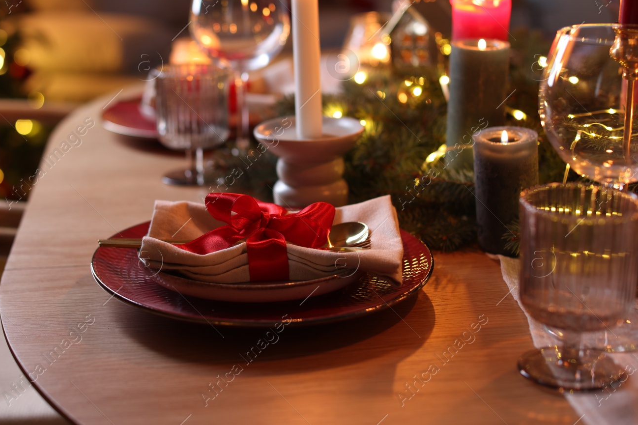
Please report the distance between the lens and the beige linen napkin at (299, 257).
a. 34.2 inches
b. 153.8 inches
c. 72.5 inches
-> a.
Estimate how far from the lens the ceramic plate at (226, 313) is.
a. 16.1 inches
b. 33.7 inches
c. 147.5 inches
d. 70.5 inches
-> b.
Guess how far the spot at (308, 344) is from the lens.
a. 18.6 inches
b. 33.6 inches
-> b.
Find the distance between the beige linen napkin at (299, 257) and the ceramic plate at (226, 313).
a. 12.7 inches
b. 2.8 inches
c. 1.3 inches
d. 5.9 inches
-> b.
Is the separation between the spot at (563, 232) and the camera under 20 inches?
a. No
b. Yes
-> a.
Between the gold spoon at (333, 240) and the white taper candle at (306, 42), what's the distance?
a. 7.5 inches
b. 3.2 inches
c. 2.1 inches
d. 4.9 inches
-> a.
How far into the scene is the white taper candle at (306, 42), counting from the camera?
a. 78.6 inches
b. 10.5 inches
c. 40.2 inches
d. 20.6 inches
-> c.
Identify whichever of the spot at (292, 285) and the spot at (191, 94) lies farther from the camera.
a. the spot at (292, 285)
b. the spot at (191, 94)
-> b.
